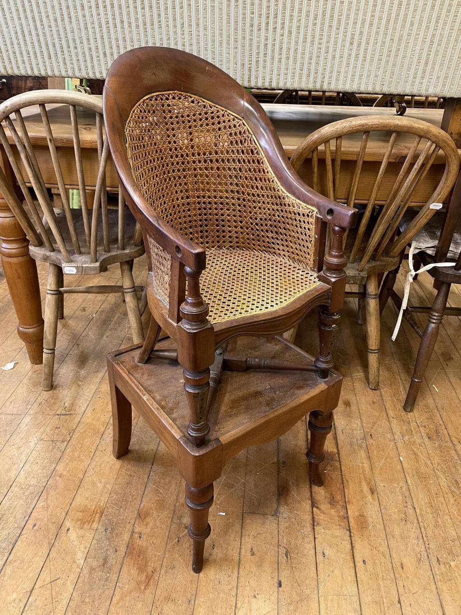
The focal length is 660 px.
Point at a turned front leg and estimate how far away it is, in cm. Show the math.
Position in the image: (196, 356)
Edges: (191, 269), (198, 445)
Size in pixels = sqrt((198 - 191)**2 + (445 - 269)**2) = 176 px
True size ~ 32.6 cm
Depth = focal length * true size / size in pixels = 660 * 32.6 / 176 = 122.2 cm
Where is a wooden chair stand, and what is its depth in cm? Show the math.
Position in the image: (235, 417)
Edges: (113, 423), (338, 397)
Size in pixels = sqrt((338 - 113)**2 + (423 - 397)**2) = 226 px
True size ~ 50.0 cm
Depth = focal length * true size / size in pixels = 660 * 50.0 / 226 = 146.0 cm
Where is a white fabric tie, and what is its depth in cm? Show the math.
Position in the image: (409, 281)
Edges: (391, 338), (423, 248)
Size in pixels = sqrt((423 - 391)**2 + (338 - 248)**2) = 96 px
True size ~ 25.7 cm
Depth = focal length * true size / size in pixels = 660 * 25.7 / 96 = 176.7 cm
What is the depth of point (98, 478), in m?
1.613
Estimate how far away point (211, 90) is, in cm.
155.9
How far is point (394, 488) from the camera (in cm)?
162.0
